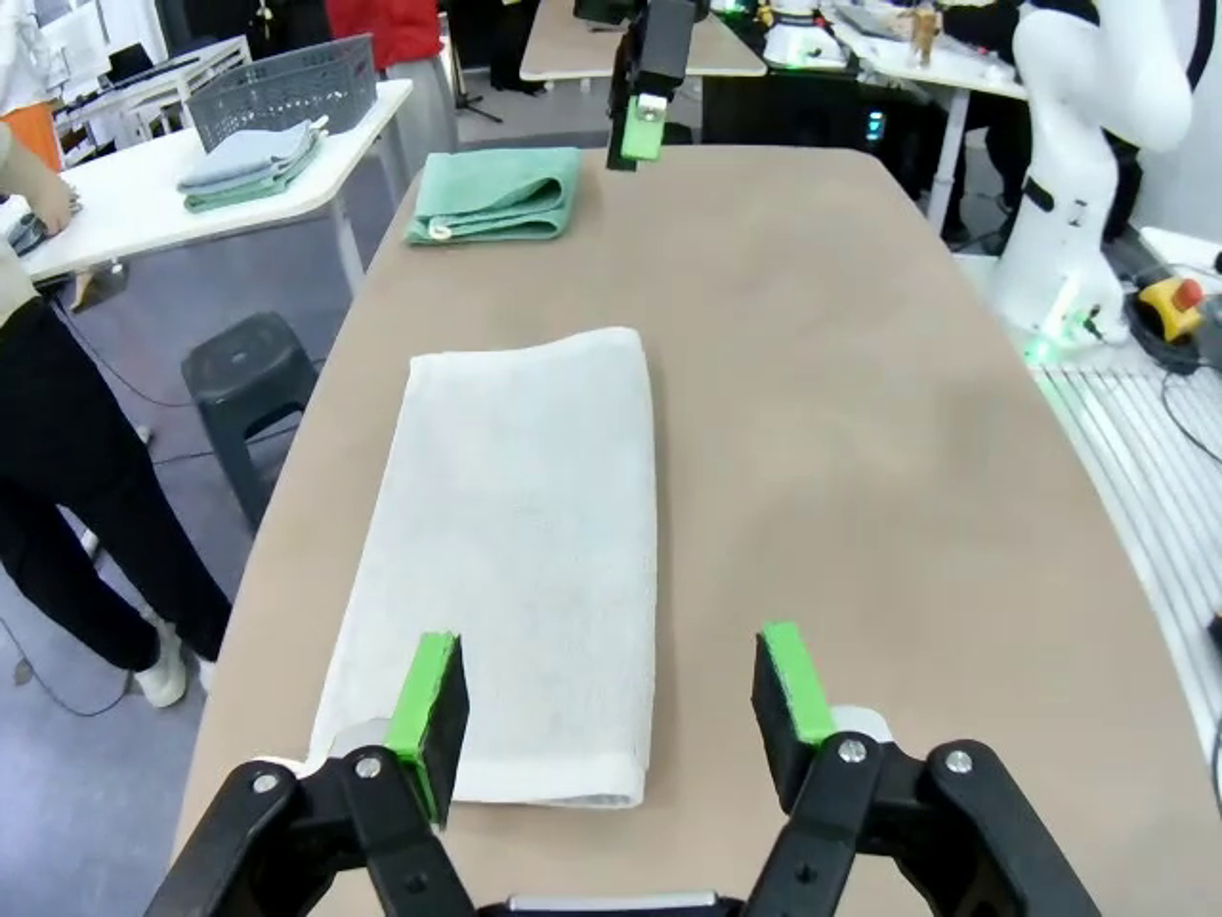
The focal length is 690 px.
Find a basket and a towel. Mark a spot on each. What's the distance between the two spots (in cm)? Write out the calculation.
Basket: pixel (289, 90), depth ~ 90.7 cm
Towel: pixel (506, 547), depth ~ 41.7 cm
Gap in the image plane ~ 79.1 cm
Depth gap = 90.7 - 41.7 = 49.0 cm
Straight-line distance = sqrt(gap in the image plane**2 + depth gap**2) = sqrt(79.1**2 + 49.0**2) = 93.0 cm
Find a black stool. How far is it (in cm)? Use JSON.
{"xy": [251, 373], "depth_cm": 130.4}
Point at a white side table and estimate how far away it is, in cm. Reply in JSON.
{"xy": [117, 193], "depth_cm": 97.3}
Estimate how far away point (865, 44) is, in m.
1.628
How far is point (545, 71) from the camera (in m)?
1.491
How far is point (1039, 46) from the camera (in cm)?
54.8
